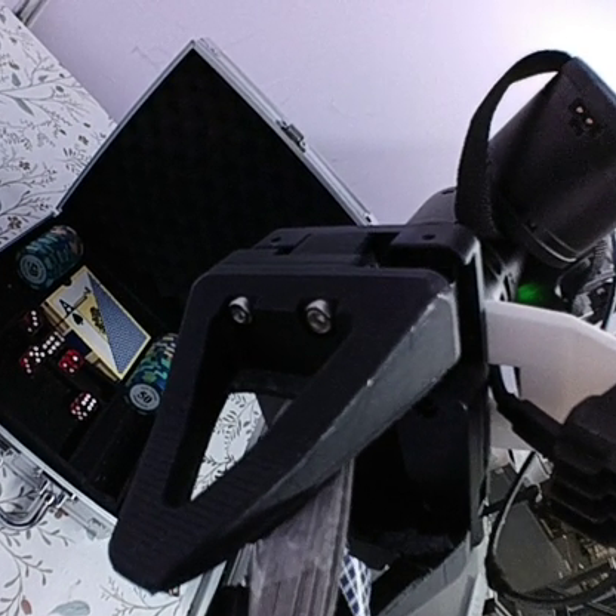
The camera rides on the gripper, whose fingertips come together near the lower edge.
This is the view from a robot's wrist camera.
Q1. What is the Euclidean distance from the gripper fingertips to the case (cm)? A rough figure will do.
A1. 34

